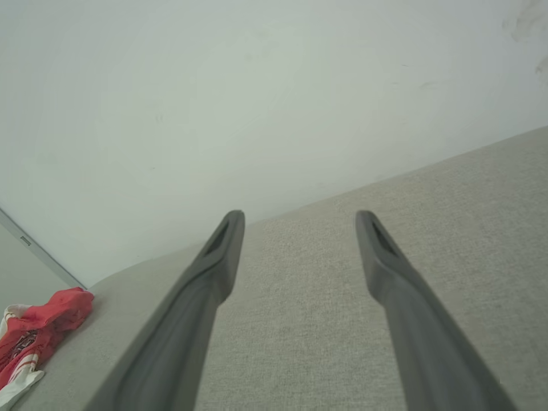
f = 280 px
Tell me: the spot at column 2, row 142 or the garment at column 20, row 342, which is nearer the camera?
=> The garment at column 20, row 342 is closer.
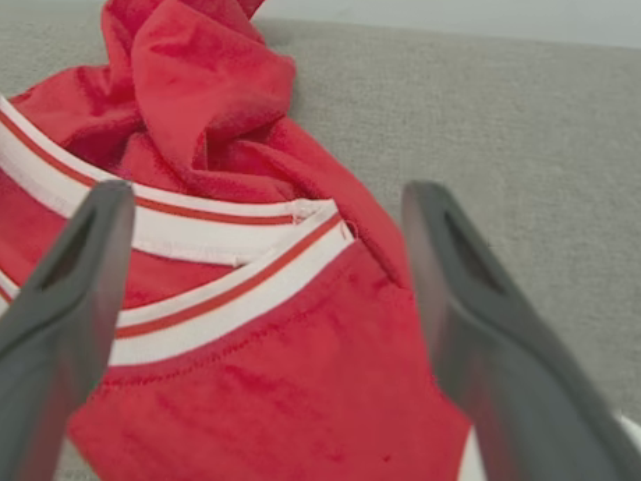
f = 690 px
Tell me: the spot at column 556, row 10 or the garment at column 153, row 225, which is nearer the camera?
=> The garment at column 153, row 225 is closer.
